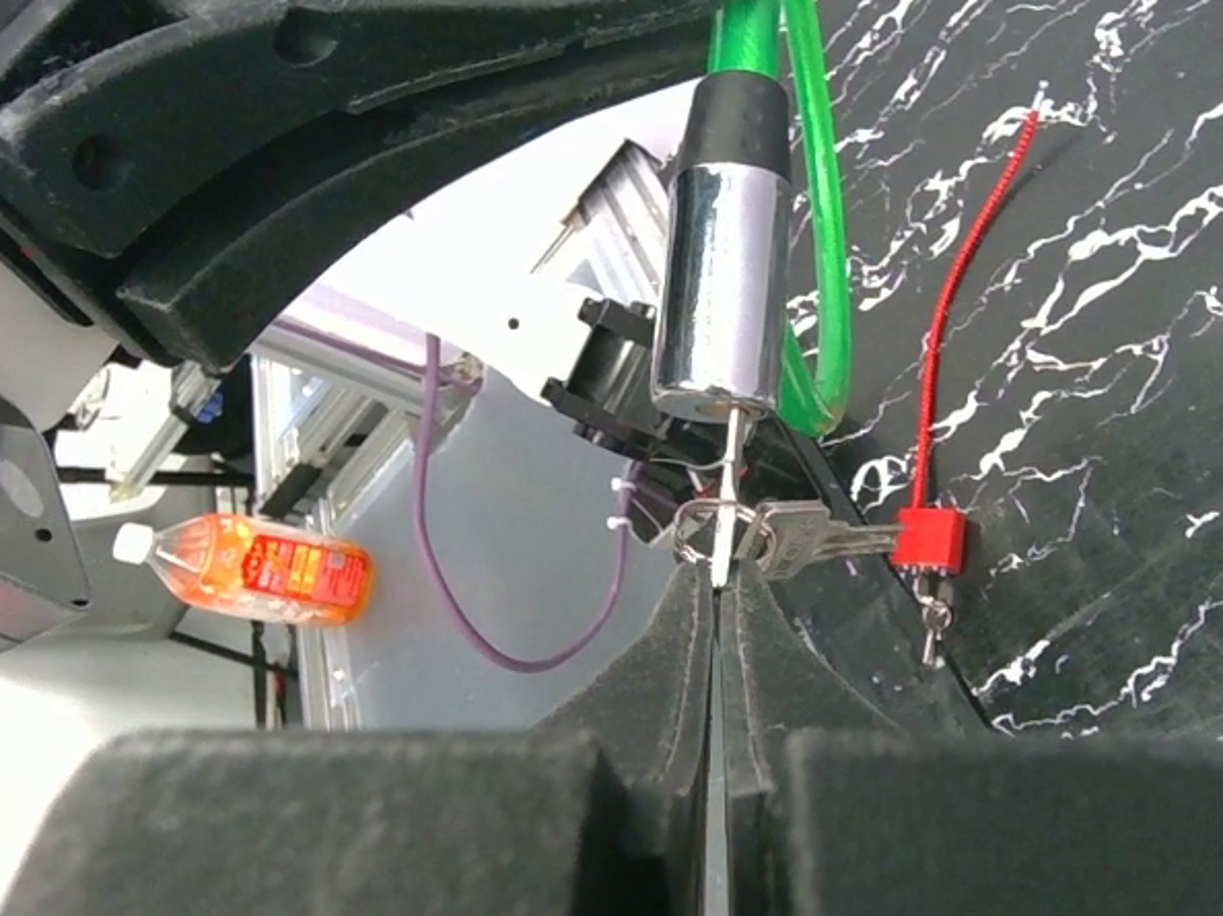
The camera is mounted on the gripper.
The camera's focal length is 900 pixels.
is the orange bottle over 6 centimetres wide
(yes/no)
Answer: Yes
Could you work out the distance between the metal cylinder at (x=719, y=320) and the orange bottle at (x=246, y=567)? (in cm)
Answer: 74.6
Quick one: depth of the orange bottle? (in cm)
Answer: 75.1
